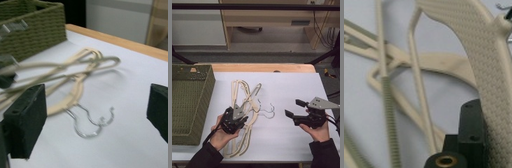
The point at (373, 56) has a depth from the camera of 26 cm.
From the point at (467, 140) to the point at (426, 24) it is 21 cm.
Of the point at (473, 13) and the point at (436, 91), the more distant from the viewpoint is the point at (436, 91).
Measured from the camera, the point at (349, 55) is 27 cm away.
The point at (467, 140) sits 8 cm from the camera.
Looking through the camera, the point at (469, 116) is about 9 cm away.
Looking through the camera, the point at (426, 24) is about 27 cm away.
